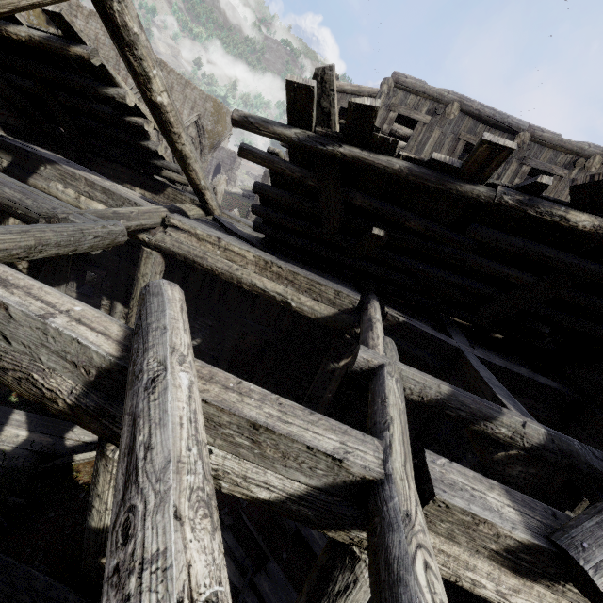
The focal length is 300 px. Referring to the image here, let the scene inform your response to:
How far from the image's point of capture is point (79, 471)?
20.7 ft

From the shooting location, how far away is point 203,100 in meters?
18.5

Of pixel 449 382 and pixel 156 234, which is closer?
pixel 449 382

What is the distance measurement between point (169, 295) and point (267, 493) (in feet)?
6.32

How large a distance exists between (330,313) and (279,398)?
145 inches

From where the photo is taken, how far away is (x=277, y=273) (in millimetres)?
6148

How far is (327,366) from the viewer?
6.71 m

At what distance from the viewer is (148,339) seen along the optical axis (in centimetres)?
221

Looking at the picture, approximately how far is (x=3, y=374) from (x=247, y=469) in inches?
86.7

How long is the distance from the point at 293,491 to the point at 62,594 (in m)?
3.02

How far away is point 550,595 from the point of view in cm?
238

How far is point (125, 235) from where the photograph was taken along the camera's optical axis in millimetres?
4879

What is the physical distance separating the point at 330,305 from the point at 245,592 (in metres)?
5.17

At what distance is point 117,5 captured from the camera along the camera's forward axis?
3490 mm

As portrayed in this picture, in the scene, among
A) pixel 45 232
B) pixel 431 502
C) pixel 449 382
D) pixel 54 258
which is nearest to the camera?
pixel 431 502

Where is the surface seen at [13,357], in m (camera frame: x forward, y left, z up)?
(2.52, 2.41, -0.47)

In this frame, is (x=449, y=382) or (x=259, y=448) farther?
(x=449, y=382)

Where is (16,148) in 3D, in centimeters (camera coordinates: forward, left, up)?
(642, 607, 326)

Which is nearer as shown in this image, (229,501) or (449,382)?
(449,382)

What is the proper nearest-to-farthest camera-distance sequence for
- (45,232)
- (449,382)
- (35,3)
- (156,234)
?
(35,3) < (45,232) < (449,382) < (156,234)

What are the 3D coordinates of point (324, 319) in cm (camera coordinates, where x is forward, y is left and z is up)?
(628, -48, -38)

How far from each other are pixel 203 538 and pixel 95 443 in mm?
7630

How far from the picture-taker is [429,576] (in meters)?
1.68
